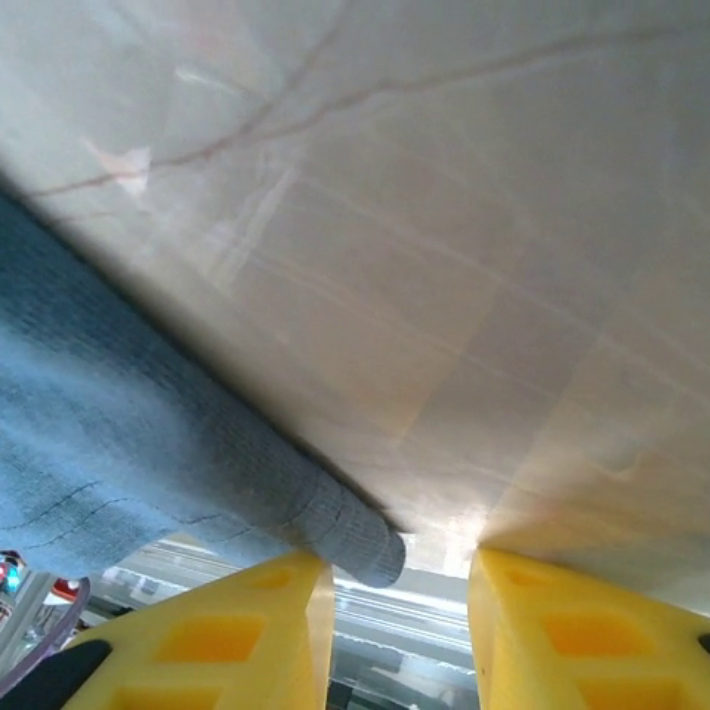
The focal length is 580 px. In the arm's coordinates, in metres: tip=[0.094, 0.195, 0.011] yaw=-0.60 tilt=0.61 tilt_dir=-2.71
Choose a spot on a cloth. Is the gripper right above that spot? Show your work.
Cloth: pixel (80, 443)
Spot straight below the gripper: (397, 574)
Gap right in the picture ~ -0.040 m
Gap up in the picture ~ 0.032 m
Picture right, in the arm's axes = (cos(yaw), sin(yaw)) = (cos(-0.60), sin(-0.60)) = (0.825, -0.565)
Picture up, in the arm's axes = (-sin(yaw), cos(yaw)) = (0.565, 0.825)
Move = gap right * picture right + gap up * picture up = -0.040 * (0.825, -0.565) + 0.032 * (0.565, 0.825) = (-0.015, 0.049) m
Target = tip + move = (0.094, 0.195) + (-0.015, 0.049) = (0.079, 0.244) m
Length of the move = sqrt((-0.015)**2 + 0.049**2) = 0.051 m
Lined up (within 0.02 m)? 0.051 >= 0.02, so no
